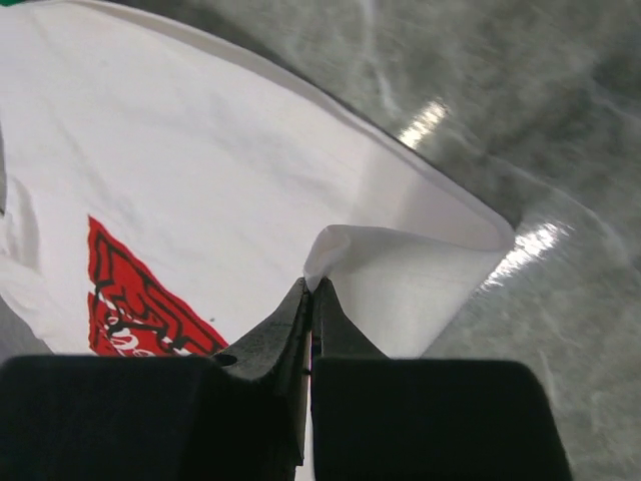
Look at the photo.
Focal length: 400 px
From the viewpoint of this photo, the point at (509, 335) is 18.5 centimeters away.
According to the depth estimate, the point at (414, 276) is 18.6 centimeters from the camera.
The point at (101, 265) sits 38.1 centimeters from the camera.
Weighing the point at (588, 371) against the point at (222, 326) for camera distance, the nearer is the point at (588, 371).
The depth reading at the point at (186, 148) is 24.5 centimeters.
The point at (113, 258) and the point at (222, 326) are 13.3 centimeters apart.
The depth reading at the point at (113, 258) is 35.9 centimeters.
